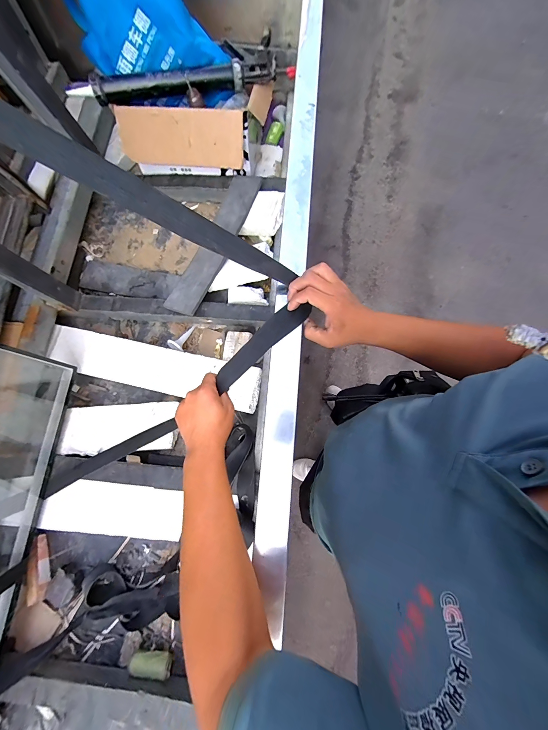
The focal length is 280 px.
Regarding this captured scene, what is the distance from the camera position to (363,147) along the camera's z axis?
1894 mm

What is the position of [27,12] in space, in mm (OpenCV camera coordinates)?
(-785, -1123, 900)

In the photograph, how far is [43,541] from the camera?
0.701 meters

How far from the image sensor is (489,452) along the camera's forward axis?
20.7 cm

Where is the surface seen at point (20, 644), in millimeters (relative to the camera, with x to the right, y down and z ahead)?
(-571, 627, 635)

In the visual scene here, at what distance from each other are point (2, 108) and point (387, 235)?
1787 millimetres

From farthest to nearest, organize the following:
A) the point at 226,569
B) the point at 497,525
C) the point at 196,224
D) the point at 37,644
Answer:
the point at 37,644 → the point at 196,224 → the point at 226,569 → the point at 497,525

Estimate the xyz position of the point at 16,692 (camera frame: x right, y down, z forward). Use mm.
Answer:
(-523, 663, 574)

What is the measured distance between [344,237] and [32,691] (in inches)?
81.96

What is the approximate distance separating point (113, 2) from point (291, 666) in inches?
49.51

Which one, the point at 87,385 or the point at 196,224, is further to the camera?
the point at 87,385

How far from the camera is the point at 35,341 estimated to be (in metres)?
0.752

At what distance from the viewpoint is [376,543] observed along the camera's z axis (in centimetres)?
23.2

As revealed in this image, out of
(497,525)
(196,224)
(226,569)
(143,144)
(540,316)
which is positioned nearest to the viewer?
(497,525)

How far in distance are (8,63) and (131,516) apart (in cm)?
104.5

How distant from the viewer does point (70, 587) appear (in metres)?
0.654

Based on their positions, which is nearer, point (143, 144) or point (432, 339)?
point (432, 339)

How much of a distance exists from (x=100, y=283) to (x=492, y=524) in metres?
1.032

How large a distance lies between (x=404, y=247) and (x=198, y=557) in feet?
6.148

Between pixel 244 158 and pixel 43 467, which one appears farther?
pixel 244 158

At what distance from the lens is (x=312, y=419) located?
1.489 m

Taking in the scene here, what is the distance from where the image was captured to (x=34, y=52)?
3.088ft

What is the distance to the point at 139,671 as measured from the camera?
0.607 m
